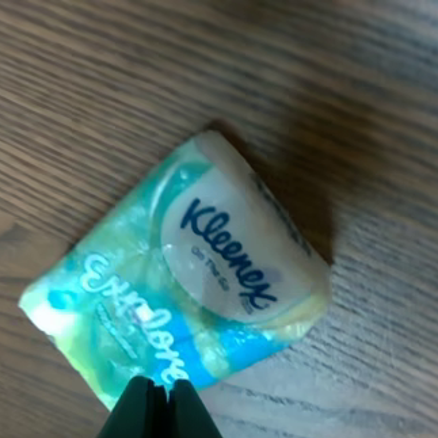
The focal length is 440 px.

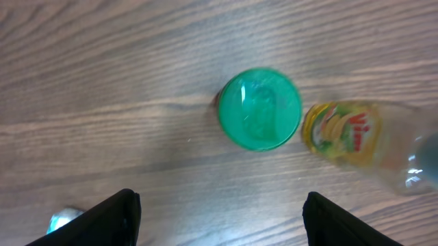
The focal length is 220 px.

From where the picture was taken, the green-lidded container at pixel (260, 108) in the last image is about 0.172 meters away.
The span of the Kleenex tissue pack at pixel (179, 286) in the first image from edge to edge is 0.051 meters.
